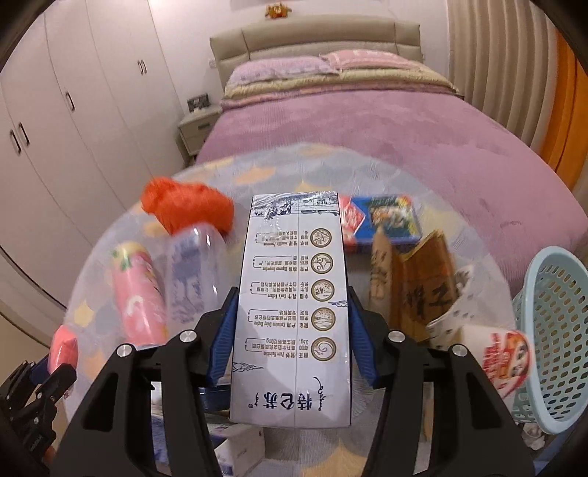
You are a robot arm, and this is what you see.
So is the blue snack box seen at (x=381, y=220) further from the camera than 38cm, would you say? No.
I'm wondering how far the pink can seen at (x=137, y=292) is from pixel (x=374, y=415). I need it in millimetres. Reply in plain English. The Euclidean distance from pixel (x=374, y=415) to the pink can seen at (x=137, y=292) measures 213mm.
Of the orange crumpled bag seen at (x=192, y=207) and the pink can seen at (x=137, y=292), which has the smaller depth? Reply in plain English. Between the orange crumpled bag seen at (x=192, y=207) and the pink can seen at (x=137, y=292), the one more in the foreground is the pink can.
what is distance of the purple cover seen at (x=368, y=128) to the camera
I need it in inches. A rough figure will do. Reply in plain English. Seen from the camera, the purple cover seen at (x=368, y=128) lies at a depth of 30in.
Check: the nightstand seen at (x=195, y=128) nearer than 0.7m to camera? No.
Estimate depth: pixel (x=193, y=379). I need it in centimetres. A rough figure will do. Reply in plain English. From the viewpoint of this photo, pixel (x=193, y=379) is 6cm away.
